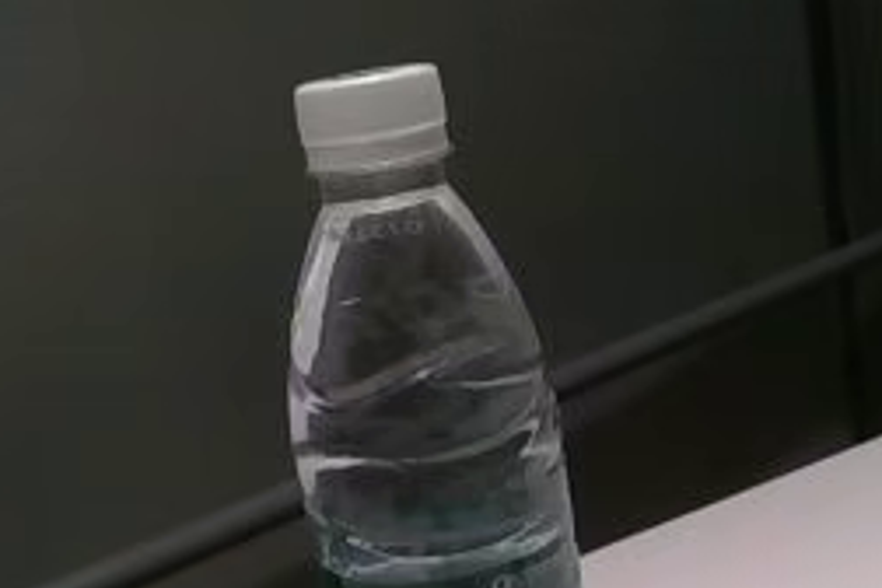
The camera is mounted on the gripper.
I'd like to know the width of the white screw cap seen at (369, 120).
0.019 m.

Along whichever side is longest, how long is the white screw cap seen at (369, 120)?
0.030 m.

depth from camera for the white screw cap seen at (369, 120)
0.284 m.

